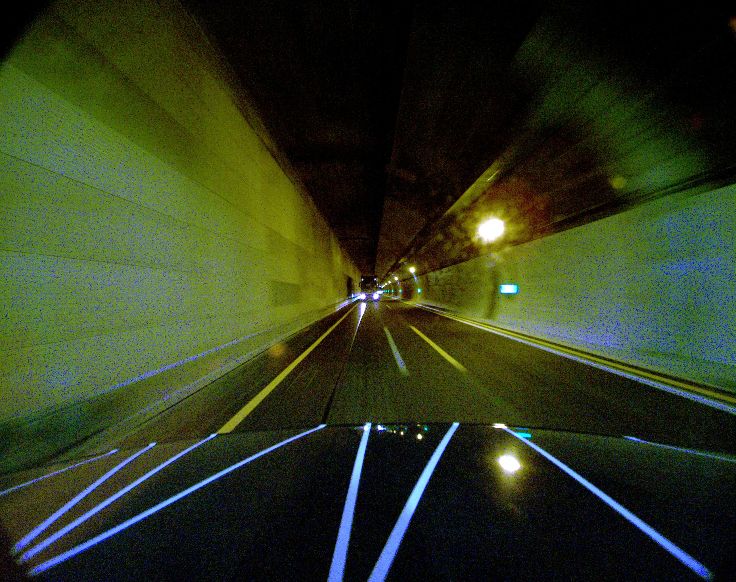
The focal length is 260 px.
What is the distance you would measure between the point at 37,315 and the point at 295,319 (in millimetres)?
9643

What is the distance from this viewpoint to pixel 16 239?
275 centimetres

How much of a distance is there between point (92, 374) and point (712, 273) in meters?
9.96

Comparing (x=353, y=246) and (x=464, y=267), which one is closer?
(x=464, y=267)

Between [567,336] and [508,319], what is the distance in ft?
10.5

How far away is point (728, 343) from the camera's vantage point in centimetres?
436

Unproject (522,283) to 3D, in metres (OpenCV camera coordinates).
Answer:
(5.72, -0.40, 9.63)

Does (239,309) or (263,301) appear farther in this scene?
(263,301)

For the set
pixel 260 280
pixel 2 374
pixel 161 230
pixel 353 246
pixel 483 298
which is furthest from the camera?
pixel 353 246

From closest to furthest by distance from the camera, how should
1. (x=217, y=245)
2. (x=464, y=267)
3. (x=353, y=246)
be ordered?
1. (x=217, y=245)
2. (x=464, y=267)
3. (x=353, y=246)

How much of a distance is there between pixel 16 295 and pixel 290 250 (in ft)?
32.5

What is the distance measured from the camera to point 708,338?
460cm

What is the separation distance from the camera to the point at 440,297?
826 inches

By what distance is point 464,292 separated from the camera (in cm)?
1567

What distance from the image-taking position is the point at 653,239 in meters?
5.11

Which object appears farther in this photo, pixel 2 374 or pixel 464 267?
pixel 464 267

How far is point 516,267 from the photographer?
989 cm

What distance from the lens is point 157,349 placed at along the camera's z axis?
14.6 feet

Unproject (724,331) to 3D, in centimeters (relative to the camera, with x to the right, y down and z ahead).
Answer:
(609, 64, 444)

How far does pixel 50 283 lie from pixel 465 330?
1070 cm

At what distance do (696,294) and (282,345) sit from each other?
9699mm

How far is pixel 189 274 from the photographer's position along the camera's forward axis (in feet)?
17.6

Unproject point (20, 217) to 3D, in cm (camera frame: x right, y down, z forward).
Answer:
(-377, -83, 279)
